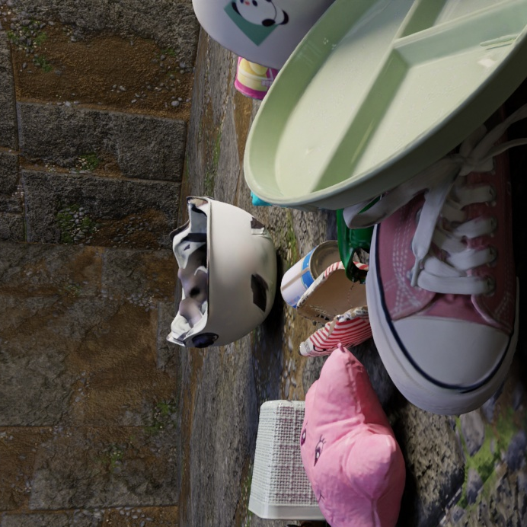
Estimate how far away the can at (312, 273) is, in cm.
74.1
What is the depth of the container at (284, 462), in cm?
70.5
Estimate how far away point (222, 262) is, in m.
0.984
